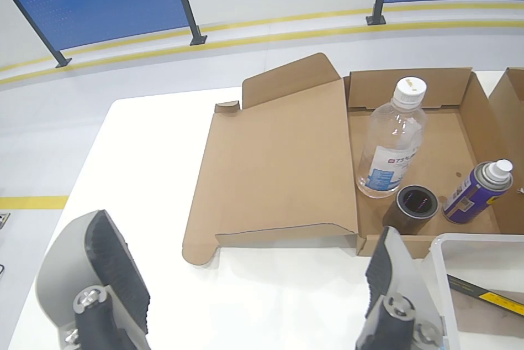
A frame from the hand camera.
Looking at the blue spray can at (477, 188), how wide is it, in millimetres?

Maybe 43 mm.

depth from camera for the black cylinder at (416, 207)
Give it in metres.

Approximately 0.348 m.

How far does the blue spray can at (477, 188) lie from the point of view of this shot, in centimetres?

Its depth is about 31.0 cm.

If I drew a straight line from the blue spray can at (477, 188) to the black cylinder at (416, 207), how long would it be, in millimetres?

Approximately 71 mm.

